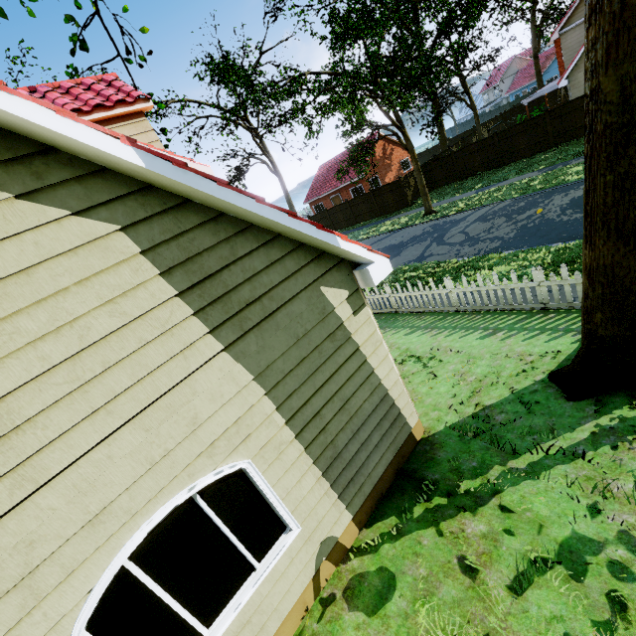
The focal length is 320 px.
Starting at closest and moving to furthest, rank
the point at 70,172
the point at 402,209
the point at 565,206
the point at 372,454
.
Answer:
the point at 70,172
the point at 372,454
the point at 565,206
the point at 402,209

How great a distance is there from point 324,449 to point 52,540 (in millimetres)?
2880

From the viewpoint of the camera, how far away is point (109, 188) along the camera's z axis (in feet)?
9.39

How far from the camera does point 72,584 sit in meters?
2.67

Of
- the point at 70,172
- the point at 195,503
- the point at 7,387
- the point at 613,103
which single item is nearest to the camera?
the point at 7,387

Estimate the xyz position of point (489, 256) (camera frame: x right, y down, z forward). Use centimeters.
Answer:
(629, -224, 1167)

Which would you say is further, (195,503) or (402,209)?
(402,209)

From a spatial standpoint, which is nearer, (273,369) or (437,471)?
(273,369)

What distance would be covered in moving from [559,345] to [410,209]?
836 inches

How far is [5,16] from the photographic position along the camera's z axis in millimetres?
6496

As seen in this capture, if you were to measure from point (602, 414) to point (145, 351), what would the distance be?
6196mm

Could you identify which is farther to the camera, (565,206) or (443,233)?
(443,233)

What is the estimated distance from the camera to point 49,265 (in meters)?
2.61

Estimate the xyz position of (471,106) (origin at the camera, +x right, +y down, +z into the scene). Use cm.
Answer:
(1455, -2002, 3014)

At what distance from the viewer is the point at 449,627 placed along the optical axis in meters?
3.44

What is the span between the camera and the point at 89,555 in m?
2.74

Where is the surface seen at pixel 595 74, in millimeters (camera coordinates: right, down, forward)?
(3175, -2789, 3635)

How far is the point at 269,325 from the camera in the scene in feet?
12.7

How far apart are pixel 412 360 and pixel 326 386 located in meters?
4.25

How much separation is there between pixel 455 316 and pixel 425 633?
23.2 feet

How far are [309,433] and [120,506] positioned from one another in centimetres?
215

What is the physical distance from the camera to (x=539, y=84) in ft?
117

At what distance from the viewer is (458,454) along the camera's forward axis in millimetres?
5172
